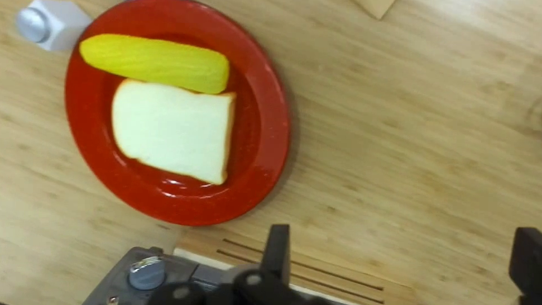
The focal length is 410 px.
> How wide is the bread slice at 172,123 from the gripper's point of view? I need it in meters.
0.136 m
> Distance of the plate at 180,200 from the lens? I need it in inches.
19.9 in
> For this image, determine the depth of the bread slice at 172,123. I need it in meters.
0.456 m
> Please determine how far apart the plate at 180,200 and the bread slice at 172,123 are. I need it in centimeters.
10.1 cm
